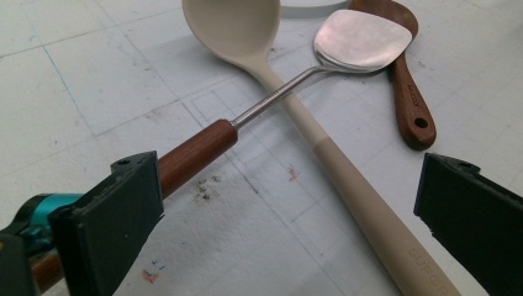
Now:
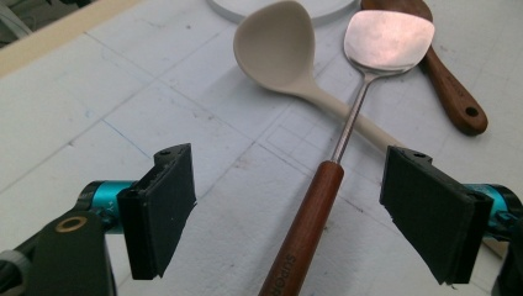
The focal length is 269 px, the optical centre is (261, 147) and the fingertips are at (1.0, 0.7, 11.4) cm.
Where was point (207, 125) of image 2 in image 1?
[141, 74]
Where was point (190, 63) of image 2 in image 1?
[156, 21]
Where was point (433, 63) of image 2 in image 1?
[399, 70]
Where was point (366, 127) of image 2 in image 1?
[295, 110]
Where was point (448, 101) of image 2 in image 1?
[400, 108]
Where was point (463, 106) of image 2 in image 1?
[413, 116]
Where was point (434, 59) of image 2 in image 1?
[402, 67]
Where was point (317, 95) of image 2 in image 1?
[263, 72]
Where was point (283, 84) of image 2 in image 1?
[232, 54]
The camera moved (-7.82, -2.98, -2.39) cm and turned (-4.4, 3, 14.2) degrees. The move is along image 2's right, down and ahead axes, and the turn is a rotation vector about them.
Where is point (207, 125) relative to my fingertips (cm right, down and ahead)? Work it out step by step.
Same point in image 1: (141, 74)
Lens distortion: small
Corrected for the turn = (141, 74) rotated by (4.4, -3, -14.2) degrees = (103, 85)
Shift in x = 103 - 207 = -104 px
Pixels from centre = 103 - 261 = -158 px
Depth = (focal length · move right - pixels from centre · move ahead) / shift = (269 · (-7.82) - (-158) · (-2.39)) / (-104) = (-2103.58 - 377.62) / (-104) = -2481.2 / (-104) = 23.9 cm
Right of the camera = (x - centre x) · depth / focal length = (207 - 261) · 23.9 / 269 = -4.8 cm
Down from the camera = (y - centre y) · depth / focal length = (125 - 147) · 23.9 / 269 = -2.0 cm
Offset = (right, down, depth) - fingertips = (-4.8, -2.0, 23.9) - (1.0, 0.7, 11.4) = (-5.8, -2.7, 12.5) cm
Would the fingertips close on that exact spot? no
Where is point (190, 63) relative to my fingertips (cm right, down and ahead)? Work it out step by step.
Same point in image 1: (156, 21)
Lens distortion: small
Corrected for the turn = (156, 21) rotated by (4.4, -3, -14.2) degrees = (103, 25)
Shift in x = 103 - 190 = -87 px
Pixels from centre = 103 - 261 = -158 px
Depth = (focal length · move right - pixels from centre · move ahead) / shift = (269 · (-7.82) - (-158) · (-2.39)) / (-87) = (-2103.58 - 377.62) / (-87) = -2481.2 / (-87) = 28.5 cm
Right of the camera = (x - centre x) · depth / focal length = (190 - 261) · 28.5 / 269 = -7.5 cm
Down from the camera = (y - centre y) · depth / focal length = (63 - 147) · 28.5 / 269 = -8.9 cm
Offset = (right, down, depth) - fingertips = (-7.5, -8.9, 28.5) - (1.0, 0.7, 11.4) = (-8.5, -9.6, 17.1) cm
Would the fingertips close on that exact spot? no
